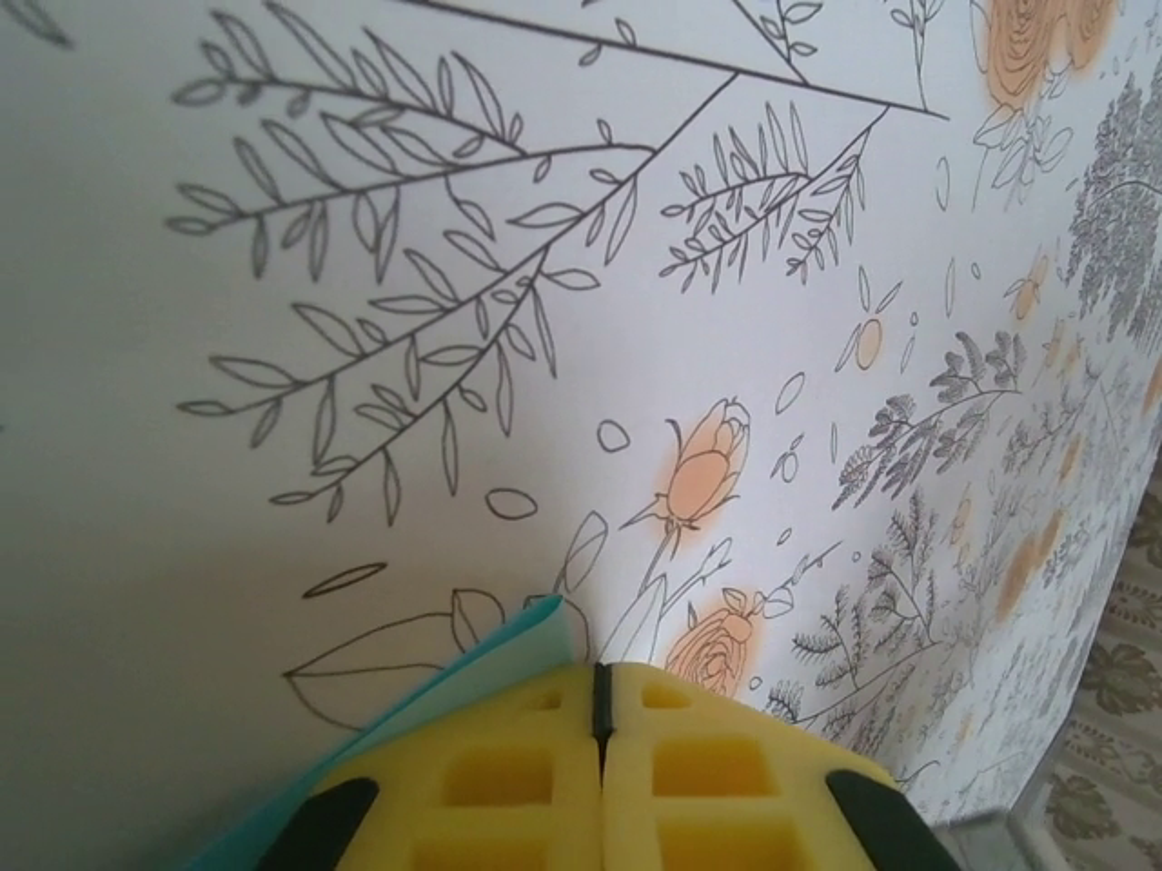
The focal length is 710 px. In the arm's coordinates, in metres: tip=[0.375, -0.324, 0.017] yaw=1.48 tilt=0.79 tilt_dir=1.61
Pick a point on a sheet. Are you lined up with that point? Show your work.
Sheet: at (728, 325)
Where the gripper would land if it went straight down: (590, 688)
Offset right in the picture ≈ 0.025 m
Offset up in the picture ≈ 0.045 m
Picture right, in the arm's axes = (cos(yaw), sin(yaw)) = (cos(1.48), sin(1.48)) = (0.091, 0.996)
Picture up, in the arm's axes = (-sin(yaw), cos(yaw)) = (-0.996, 0.091)
Move = offset right · picture right + offset up · picture up = 0.025 · (0.091, 0.996) + 0.045 · (-0.996, 0.091) = (-0.043, 0.029) m
New position = tip + move = (0.375, -0.324) + (-0.043, 0.029) = (0.332, -0.295) m
Distance to move = √((-0.043)² + 0.029²) = 0.052 m
Lined up (within 0.02 m)? 0.052 ≥ 0.02, so no
